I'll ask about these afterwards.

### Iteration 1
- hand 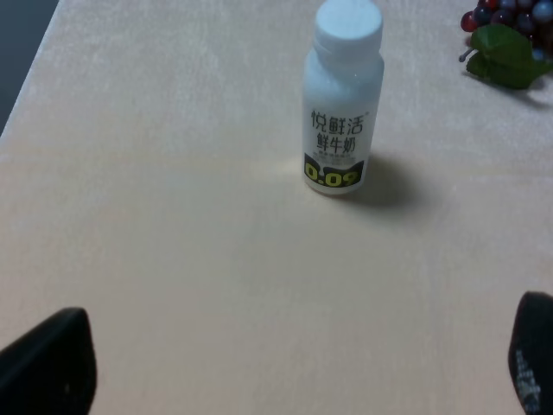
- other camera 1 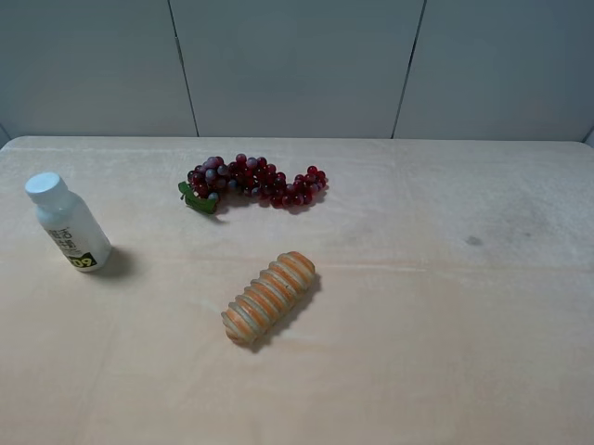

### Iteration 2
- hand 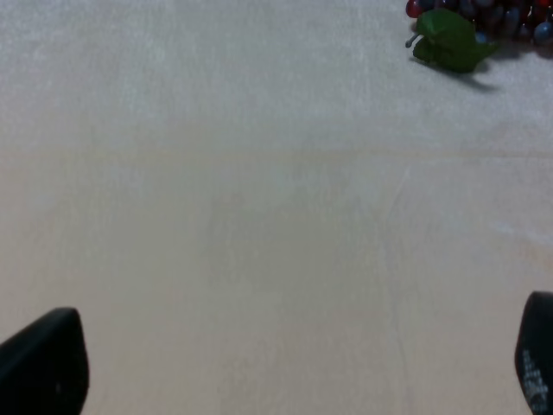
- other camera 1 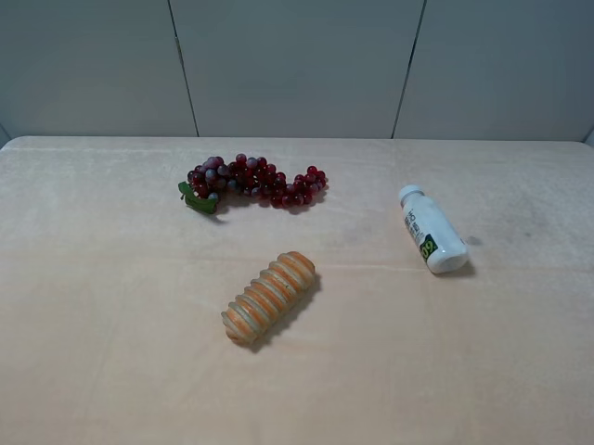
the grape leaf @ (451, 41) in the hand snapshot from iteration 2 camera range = 0.436 m
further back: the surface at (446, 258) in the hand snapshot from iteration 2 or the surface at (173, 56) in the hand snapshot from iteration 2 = the surface at (173, 56) in the hand snapshot from iteration 2
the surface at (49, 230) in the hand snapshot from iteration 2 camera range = 0.372 m
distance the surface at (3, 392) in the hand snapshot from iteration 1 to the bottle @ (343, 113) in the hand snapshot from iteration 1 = 0.272 m
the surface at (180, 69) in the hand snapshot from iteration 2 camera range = 0.472 m
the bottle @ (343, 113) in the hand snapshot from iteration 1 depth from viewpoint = 0.328 m
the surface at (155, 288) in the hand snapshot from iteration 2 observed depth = 0.347 m
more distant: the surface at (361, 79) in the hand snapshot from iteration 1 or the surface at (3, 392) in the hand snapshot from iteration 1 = the surface at (361, 79) in the hand snapshot from iteration 1
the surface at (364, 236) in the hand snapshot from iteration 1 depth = 0.380 m
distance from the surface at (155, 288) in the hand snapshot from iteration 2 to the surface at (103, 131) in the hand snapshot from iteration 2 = 0.153 m
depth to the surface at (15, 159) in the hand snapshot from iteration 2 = 0.408 m
